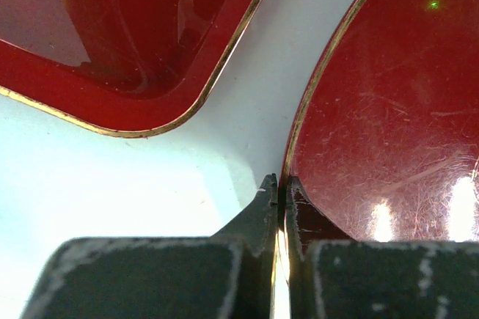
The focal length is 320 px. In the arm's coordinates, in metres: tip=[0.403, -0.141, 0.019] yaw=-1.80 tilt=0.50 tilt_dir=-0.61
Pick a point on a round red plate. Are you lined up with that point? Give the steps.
Round red plate: pixel (414, 99)
Going straight down, the gripper lands at: (280, 173)
Offset right in the picture ≈ 0.060 m
Offset up in the picture ≈ 0.037 m
Picture right, in the arm's axes = (cos(yaw), sin(yaw)) = (cos(-1.80), sin(-1.80)) = (-0.227, -0.974)
Picture up, in the arm's axes = (-sin(yaw), cos(yaw)) = (0.974, -0.227)
Move = offset right × picture right + offset up × picture up = 0.060 × (-0.227, -0.974) + 0.037 × (0.974, -0.227) = (0.022, -0.067) m
Goal = tip + move = (0.403, -0.141) + (0.022, -0.067) = (0.425, -0.208) m
Length of the move = √(0.022² + (-0.067)²) = 0.071 m
Lined up (within 0.02 m)? 0.071 ≥ 0.02, so no
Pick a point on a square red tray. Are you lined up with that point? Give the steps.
Square red tray: pixel (143, 48)
Going straight down, the gripper lands at: (280, 173)
Offset right in the picture ≈ -0.054 m
Offset up in the picture ≈ 0.062 m
Picture right, in the arm's axes = (cos(yaw), sin(yaw)) = (cos(-1.80), sin(-1.80)) = (-0.227, -0.974)
Picture up, in the arm's axes = (-sin(yaw), cos(yaw)) = (0.974, -0.227)
Move = offset right × picture right + offset up × picture up = -0.054 × (-0.227, -0.974) + 0.062 × (0.974, -0.227) = (0.073, 0.039) m
Goal = tip + move = (0.403, -0.141) + (0.073, 0.039) = (0.476, -0.102) m
Length of the move = √(0.073² + 0.039²) = 0.083 m
Lined up (within 0.02 m)? 0.083 ≥ 0.02, so no
